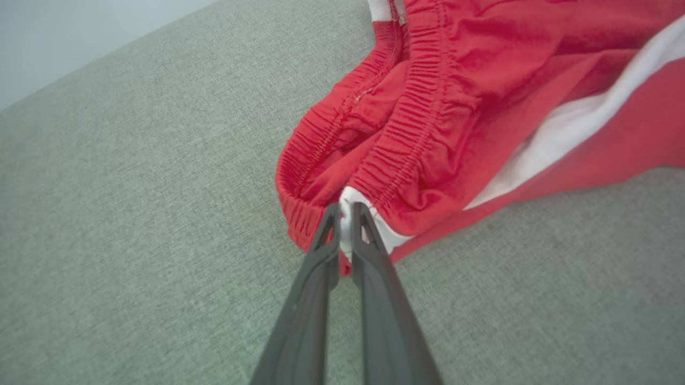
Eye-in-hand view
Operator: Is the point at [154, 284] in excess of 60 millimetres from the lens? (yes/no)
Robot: yes
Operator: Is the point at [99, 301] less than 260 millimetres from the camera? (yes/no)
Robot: yes
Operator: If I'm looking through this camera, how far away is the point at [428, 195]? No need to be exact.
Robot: 108 millimetres
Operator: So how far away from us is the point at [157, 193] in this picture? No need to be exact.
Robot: 142 millimetres
